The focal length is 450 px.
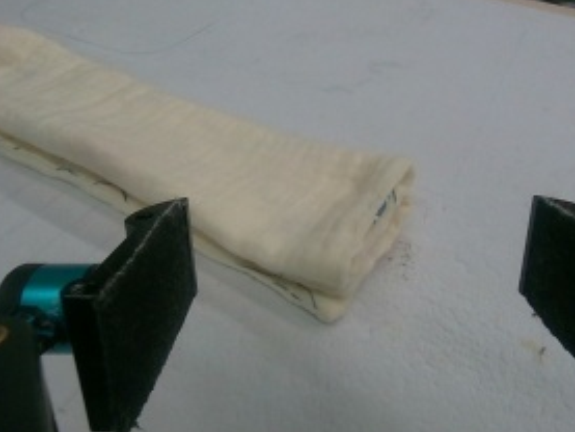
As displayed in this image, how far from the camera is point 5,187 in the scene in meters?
0.216

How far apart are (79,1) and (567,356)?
406 millimetres

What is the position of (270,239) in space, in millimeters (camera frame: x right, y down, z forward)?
(-6, 9, 164)

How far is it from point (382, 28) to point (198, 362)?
10.76 inches

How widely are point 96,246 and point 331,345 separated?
105mm

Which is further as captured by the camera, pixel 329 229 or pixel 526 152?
pixel 526 152

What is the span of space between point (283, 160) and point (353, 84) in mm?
103

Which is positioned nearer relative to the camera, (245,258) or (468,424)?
(468,424)

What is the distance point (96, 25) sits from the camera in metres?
0.334

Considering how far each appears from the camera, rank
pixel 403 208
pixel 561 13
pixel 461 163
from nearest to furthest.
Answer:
pixel 403 208
pixel 461 163
pixel 561 13

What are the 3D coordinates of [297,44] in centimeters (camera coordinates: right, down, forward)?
(0.7, -11.8, 30.9)

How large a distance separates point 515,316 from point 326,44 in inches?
8.69

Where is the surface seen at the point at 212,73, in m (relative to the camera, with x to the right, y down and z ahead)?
(-0.047, -0.089, 0.284)

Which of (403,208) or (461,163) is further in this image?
(461,163)

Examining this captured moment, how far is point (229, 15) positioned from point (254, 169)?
0.202m

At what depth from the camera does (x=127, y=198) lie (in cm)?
20.1

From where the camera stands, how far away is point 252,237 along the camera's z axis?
0.544ft

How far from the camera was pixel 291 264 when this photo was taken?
0.512 ft

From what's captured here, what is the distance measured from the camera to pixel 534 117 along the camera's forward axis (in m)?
0.247

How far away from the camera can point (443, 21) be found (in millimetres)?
333

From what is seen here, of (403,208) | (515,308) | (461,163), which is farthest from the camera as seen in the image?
(461,163)

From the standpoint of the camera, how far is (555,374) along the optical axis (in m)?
0.148

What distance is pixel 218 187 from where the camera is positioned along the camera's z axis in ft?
0.603
